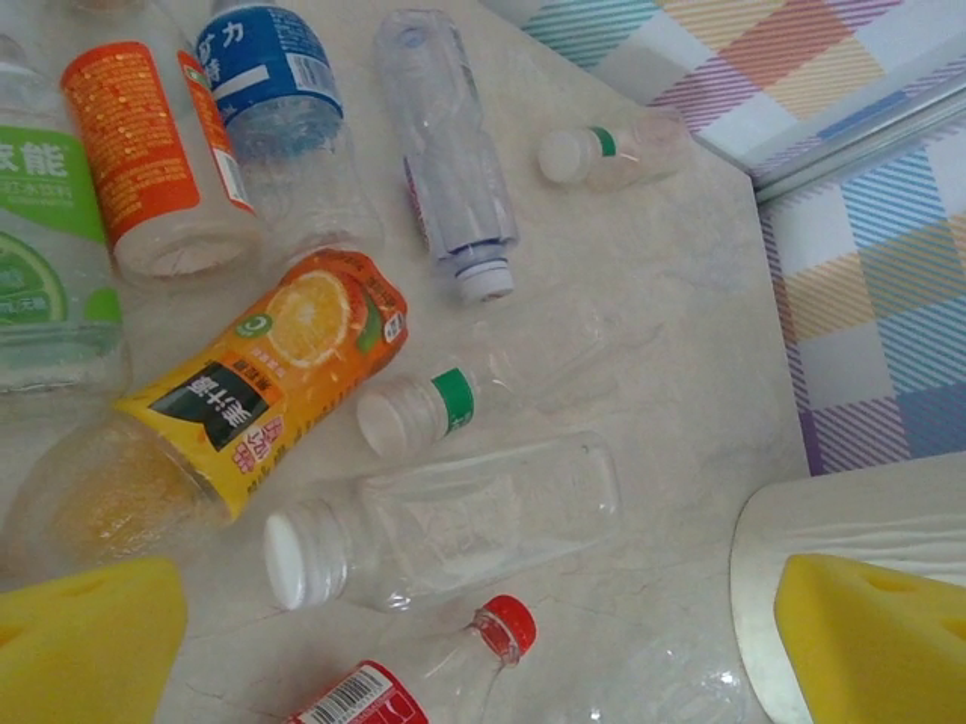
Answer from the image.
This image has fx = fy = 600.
Q1. So, is the blue-labelled bottle at 279,91 currently right of my fingers? True or false?
A1. False

Q2. Does the yellow label need moving right or left to be centred horizontally in the frame?
A2. right

Q3. Horizontally in the photo, is the path from the red-capped bottle at 453,664 to the yellow label to the right or to the left?
A3. left

Q4. If the orange-and-white labelled bottle at 151,144 marks the destination, how far should the blue-labelled bottle at 279,91 travel left/right, up/down and forward/back as the camera sees it? Use centimetres.
A4. left: 3.6 / down: 3.9 / back: 4.1

Q5. Quick check: is the end effector to the left of the white cap at 299,557? True or false?
A5. False

